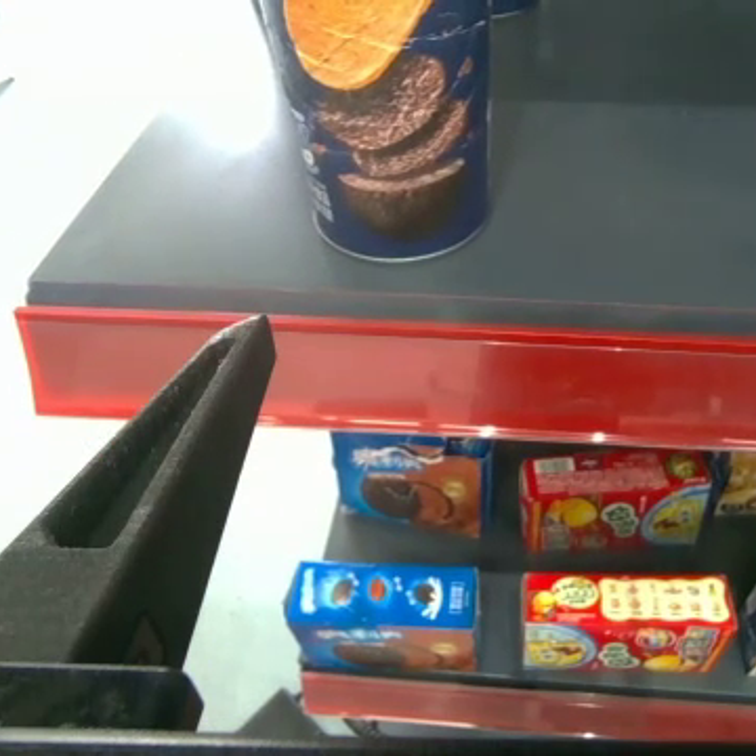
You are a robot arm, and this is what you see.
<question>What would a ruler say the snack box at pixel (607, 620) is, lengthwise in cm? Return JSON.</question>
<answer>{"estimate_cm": 14.5}</answer>
